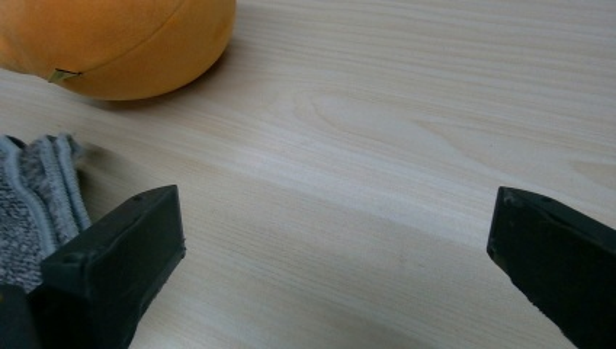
(1) How far from the point at (404,170) is the orange plush at (109,35)?
Solution: 178 mm.
(2) From the camera, how far is the orange plush at (109,35)?
Solution: 168 mm.
(3) depth of the point at (478,199)
Solution: 169 mm.
(4) Estimate the distance between the camera and the point at (307,316).
Solution: 150 mm.
(5) How far from the camera would you say the point at (366,18) is?
Solution: 255 mm.
(6) For this image, determine the depth of the point at (599,285).
Solution: 61 mm.
(7) For the point at (404,170) and the point at (154,134), which is farther from the camera?
Solution: The point at (154,134).
(8) Give the 3D distance separating the point at (307,316) and the point at (478,199).
Solution: 108 mm.
